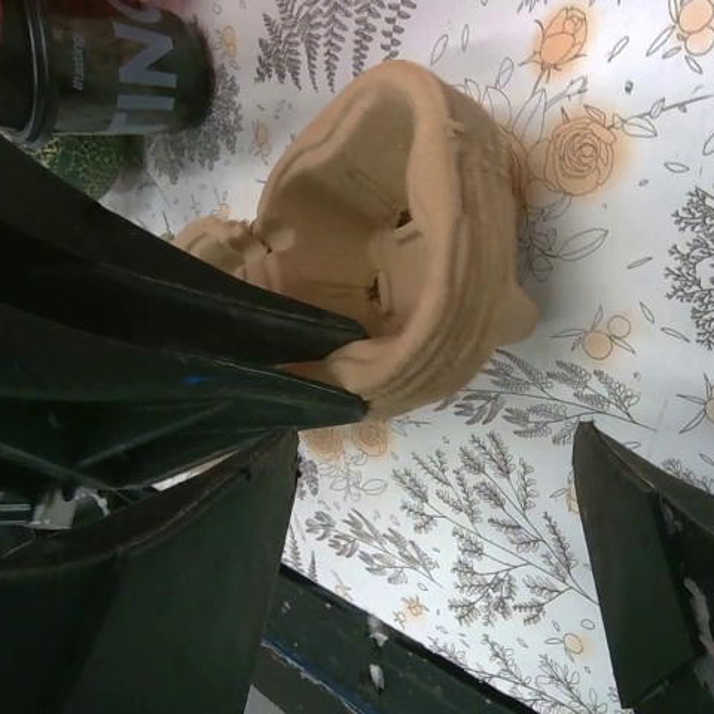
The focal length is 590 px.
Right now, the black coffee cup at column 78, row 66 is 267 millimetres from the gripper tips.
